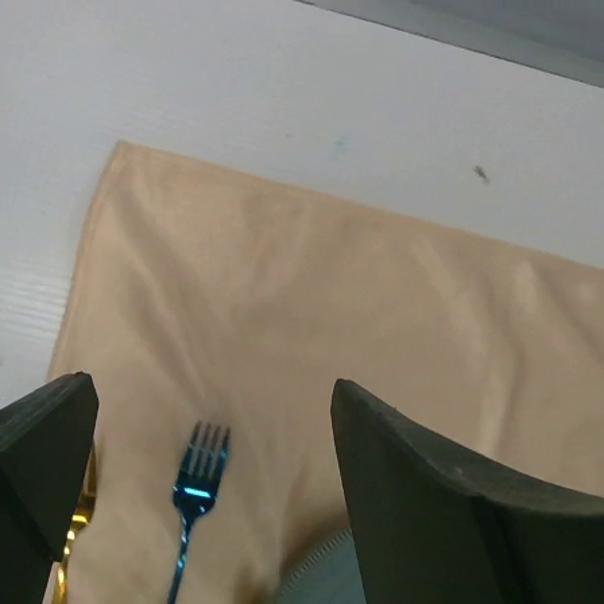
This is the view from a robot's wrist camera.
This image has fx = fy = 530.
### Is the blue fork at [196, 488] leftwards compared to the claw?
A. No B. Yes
B.

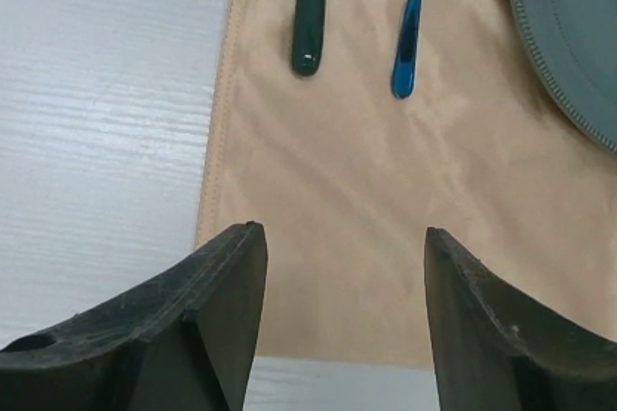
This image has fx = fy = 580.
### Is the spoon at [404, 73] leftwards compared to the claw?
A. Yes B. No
B.

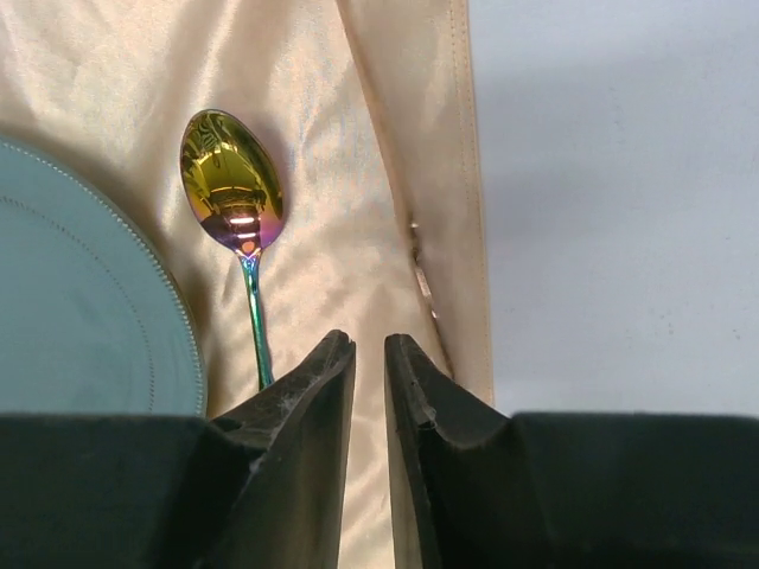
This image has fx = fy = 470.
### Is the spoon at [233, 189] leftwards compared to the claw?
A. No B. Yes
B.

